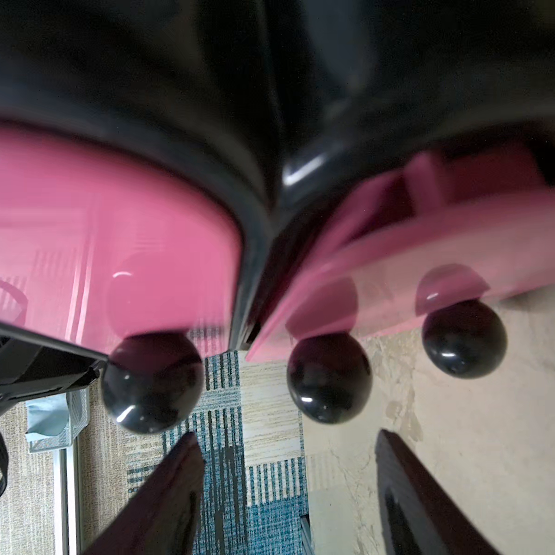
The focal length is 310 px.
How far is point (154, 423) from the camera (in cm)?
9.8
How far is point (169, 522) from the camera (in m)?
0.073
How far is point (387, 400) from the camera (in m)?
0.259
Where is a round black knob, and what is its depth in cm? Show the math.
Pixel: (325, 391)
Edges: (288, 386), (370, 372)
Span in pixels = sqrt((370 - 288)^2 + (386 - 372)^2) = 83 px
Physical span: about 3.3 cm
Depth = focal length * physical span / span in pixels = 310 * 3.3 / 83 = 12.3 cm
